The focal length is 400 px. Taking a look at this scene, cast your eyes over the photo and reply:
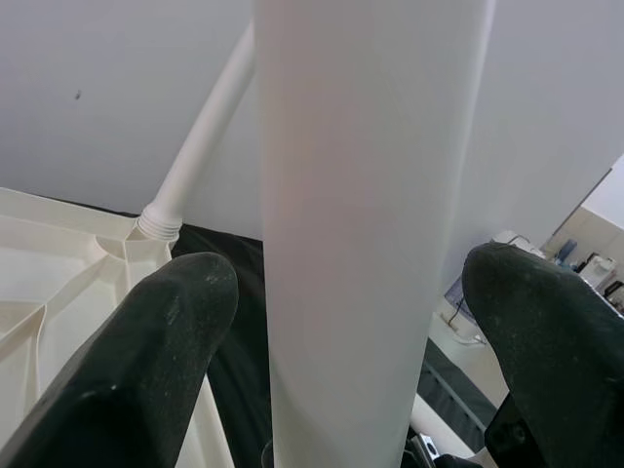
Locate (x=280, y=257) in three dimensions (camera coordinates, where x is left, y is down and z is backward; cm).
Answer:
(0.6, 0.4, -7.1)

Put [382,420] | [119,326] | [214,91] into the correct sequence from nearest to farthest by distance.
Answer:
[119,326], [382,420], [214,91]

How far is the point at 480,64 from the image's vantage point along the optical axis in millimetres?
60

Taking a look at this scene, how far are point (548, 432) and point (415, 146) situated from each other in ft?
0.185

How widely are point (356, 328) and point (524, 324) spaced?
0.034 meters

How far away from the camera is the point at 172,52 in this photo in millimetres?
489

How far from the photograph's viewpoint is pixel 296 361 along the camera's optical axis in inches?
3.16

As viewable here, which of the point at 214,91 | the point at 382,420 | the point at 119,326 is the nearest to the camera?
the point at 119,326

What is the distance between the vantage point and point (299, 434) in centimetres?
9.1

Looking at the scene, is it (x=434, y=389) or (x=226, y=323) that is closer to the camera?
(x=226, y=323)

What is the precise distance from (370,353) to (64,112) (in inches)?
20.92

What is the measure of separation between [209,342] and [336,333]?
29 mm

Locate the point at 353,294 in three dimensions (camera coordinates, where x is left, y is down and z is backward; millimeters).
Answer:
(-7, 11, -71)

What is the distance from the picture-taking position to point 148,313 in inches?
2.64

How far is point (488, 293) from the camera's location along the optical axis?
91mm

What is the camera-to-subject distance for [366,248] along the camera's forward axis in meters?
0.067

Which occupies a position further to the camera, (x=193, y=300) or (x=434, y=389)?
(x=434, y=389)

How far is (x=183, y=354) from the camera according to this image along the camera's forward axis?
7.2 centimetres

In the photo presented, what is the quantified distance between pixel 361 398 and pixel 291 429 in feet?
0.073

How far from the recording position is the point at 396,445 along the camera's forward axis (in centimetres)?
9.6

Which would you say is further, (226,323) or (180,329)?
(226,323)

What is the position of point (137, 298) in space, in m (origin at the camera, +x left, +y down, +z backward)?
(0.033, 0.012, -0.072)
